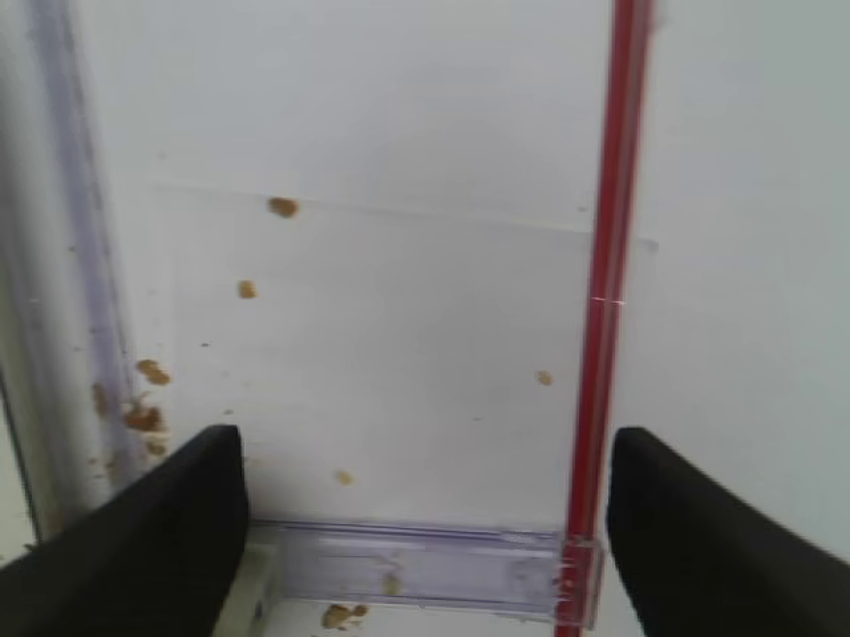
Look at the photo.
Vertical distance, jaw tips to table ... 0.10 meters
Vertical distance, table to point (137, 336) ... 0.00 meters
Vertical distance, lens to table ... 0.20 meters
